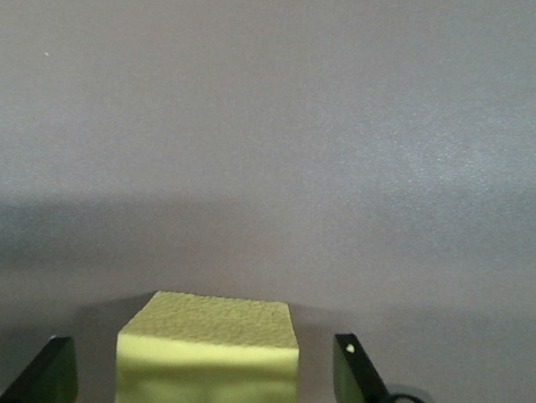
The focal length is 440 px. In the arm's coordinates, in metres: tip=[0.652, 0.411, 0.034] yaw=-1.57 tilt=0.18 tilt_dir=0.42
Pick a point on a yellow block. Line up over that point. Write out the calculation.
Yellow block: at (207, 363)
Spot straight below the gripper: (206, 341)
Error right in the picture ≈ 0.003 m
Error up in the picture ≈ 0.000 m
Picture right, in the arm's axes = (cos(yaw), sin(yaw)) = (cos(-1.57), sin(-1.57)) = (0.001, -1.000)
Picture up, in the arm's axes = (-sin(yaw), cos(yaw)) = (1.000, 0.001)
Move = error right × picture right + error up × picture up = 0.003 × (0.001, -1.000) + 0.000 × (1.000, 0.001) = (0.000, -0.003) m
Goal = tip + move = (0.652, 0.411) + (0.000, -0.003) = (0.652, 0.408) m
Distance to move = √(0.000² + (-0.003)²) = 0.003 m
Lined up already (within 0.02 m)? 0.003 < 0.02, so yes
